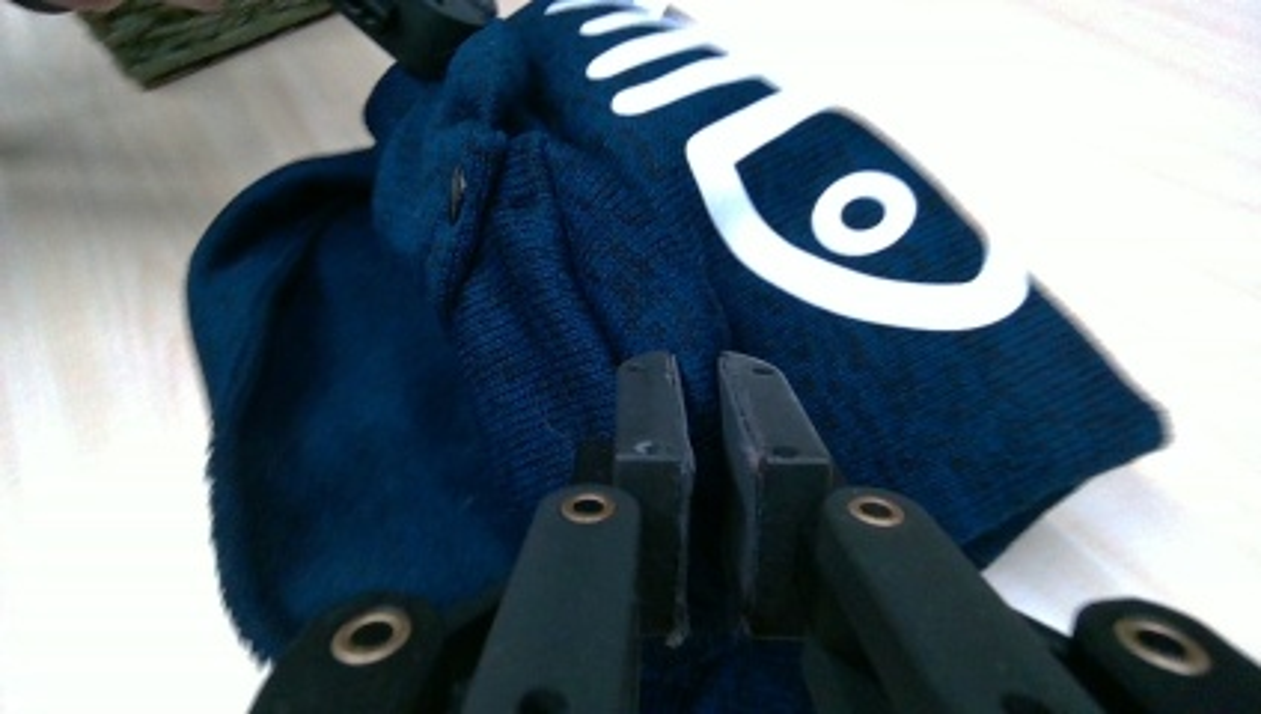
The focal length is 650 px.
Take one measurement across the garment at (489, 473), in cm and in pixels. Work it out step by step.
Actual span ≈ 16.6 cm
Opposite edges: (257, 648), (905, 160)
Apparent span = √((905 − 257)² + (648 − 160)²) = 811 px
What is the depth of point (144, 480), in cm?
17.3
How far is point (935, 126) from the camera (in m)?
0.224
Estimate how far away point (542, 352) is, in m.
0.100
